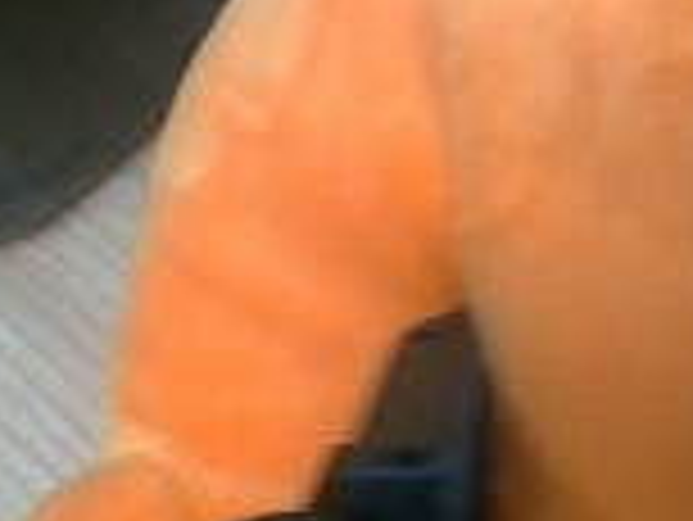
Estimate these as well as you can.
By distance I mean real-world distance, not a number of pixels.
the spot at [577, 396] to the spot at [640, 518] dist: 1.3 centimetres
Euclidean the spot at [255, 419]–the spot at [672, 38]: 6.8 centimetres
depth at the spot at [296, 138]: 10.8 centimetres
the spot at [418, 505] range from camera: 7.2 centimetres
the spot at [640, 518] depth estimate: 8.5 centimetres
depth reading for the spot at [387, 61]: 10.0 centimetres
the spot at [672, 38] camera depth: 8.7 centimetres
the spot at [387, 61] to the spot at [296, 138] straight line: 1.4 centimetres
